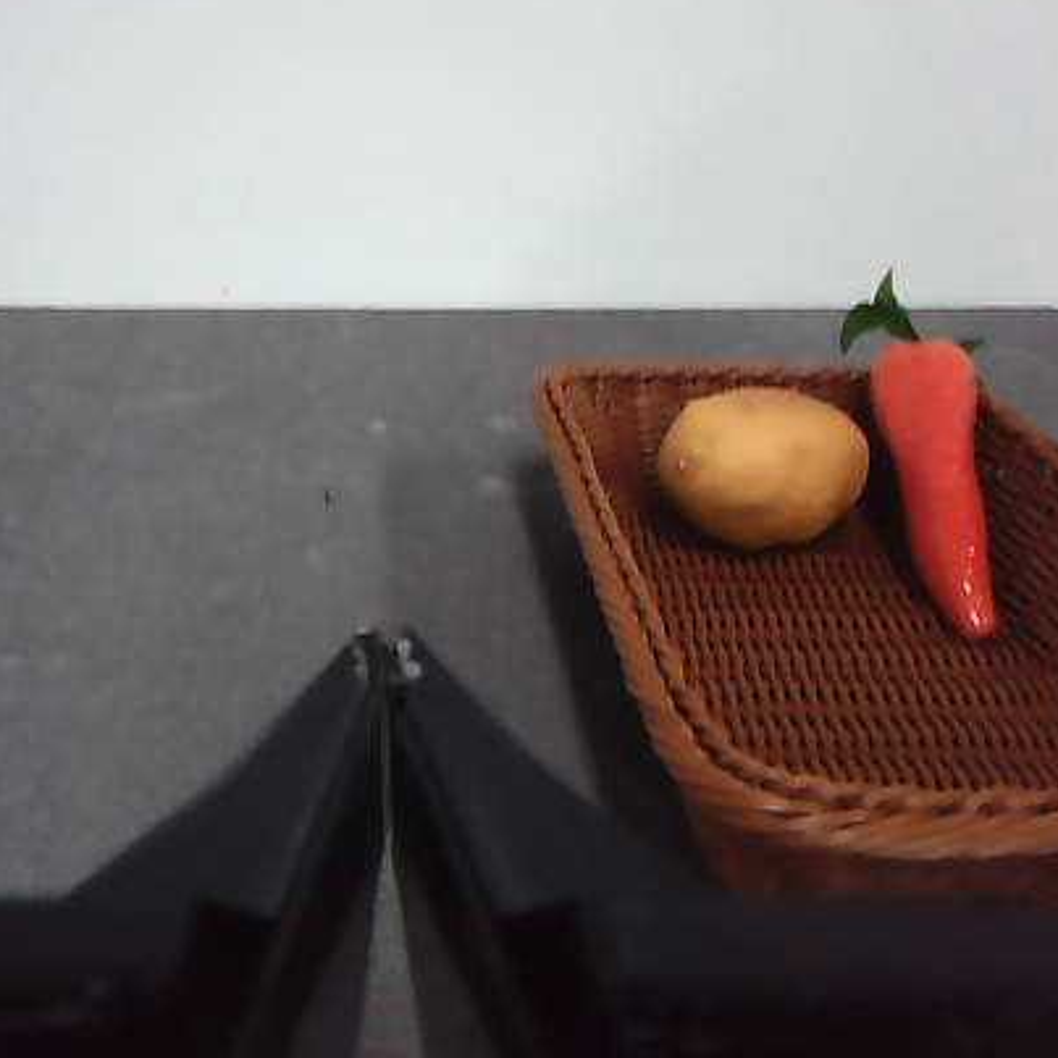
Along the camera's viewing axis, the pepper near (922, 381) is 48 cm out.
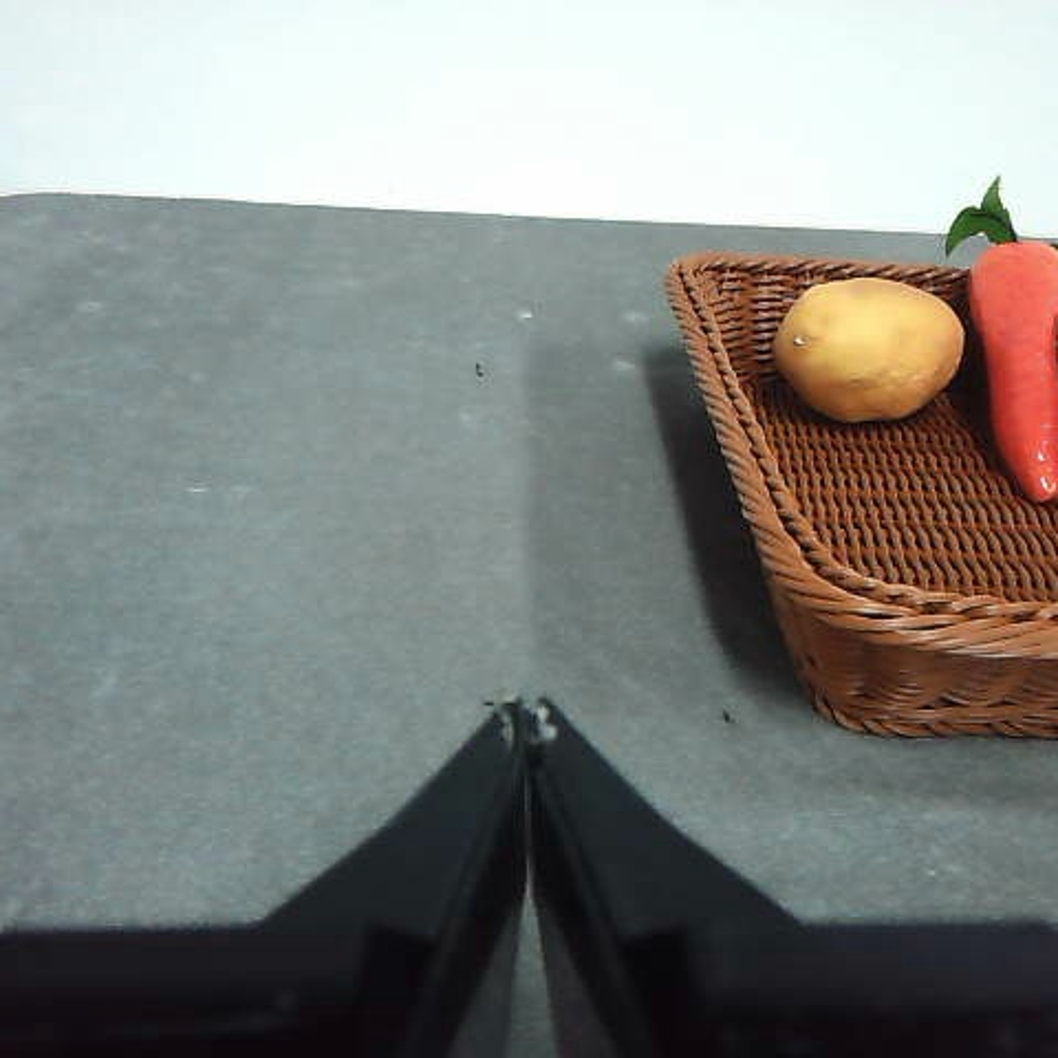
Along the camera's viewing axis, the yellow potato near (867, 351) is 41 cm out.
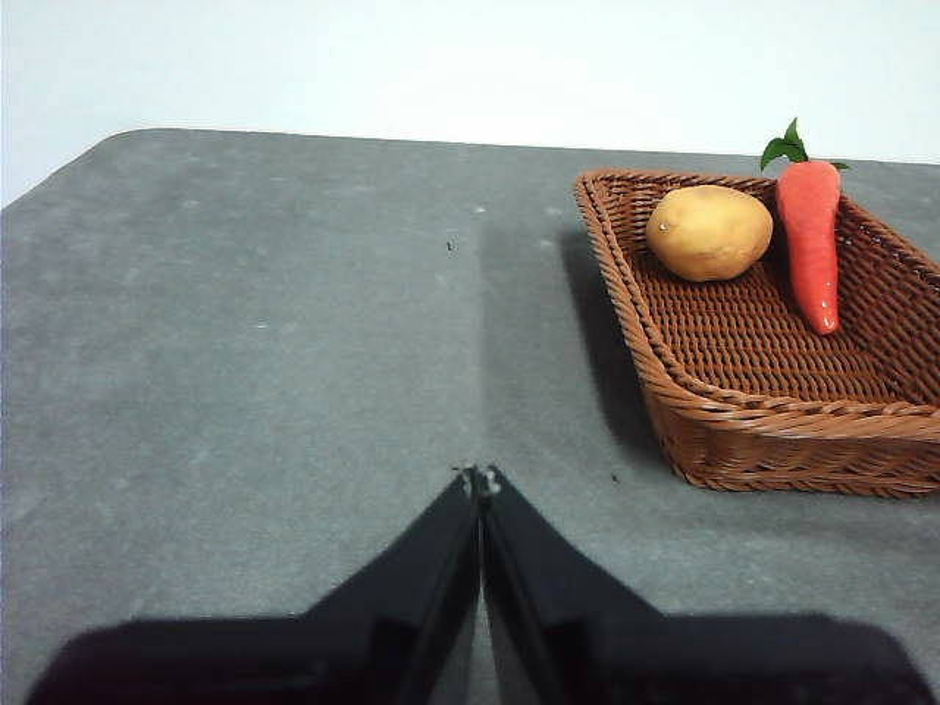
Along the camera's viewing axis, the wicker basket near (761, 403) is 25 cm out.
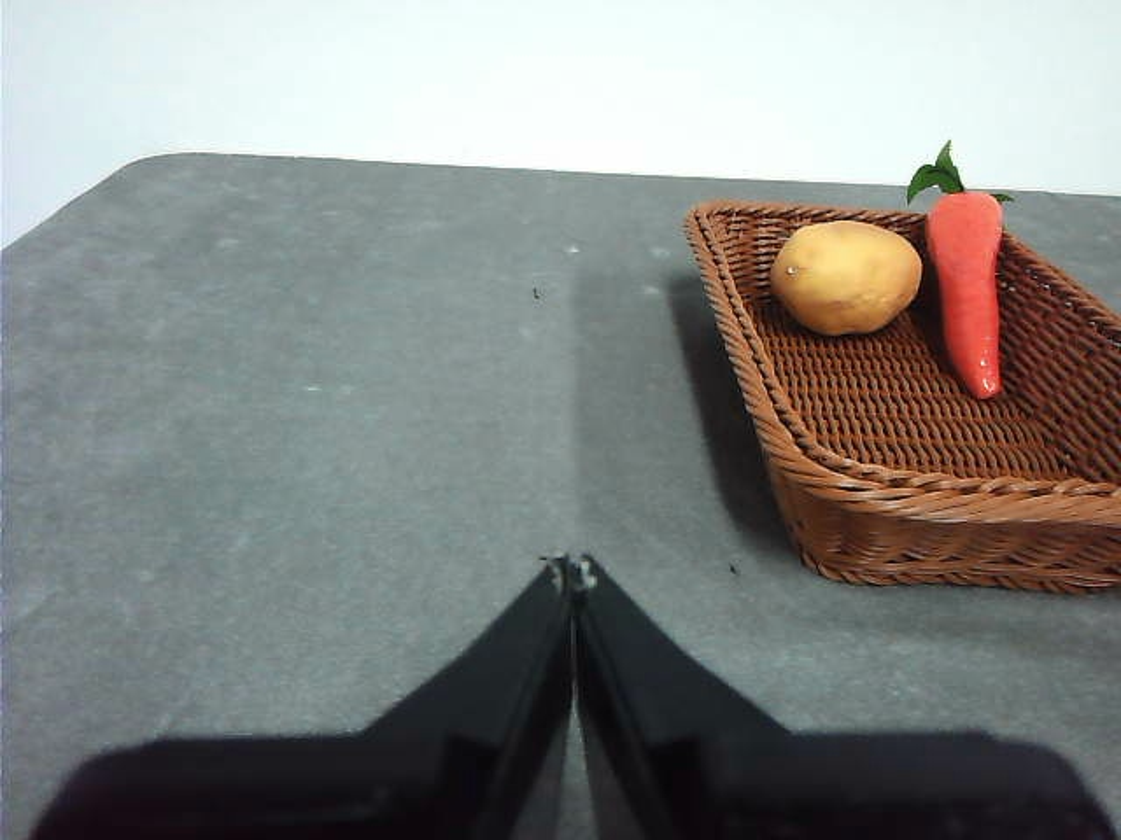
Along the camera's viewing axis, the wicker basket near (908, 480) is 25 cm out.
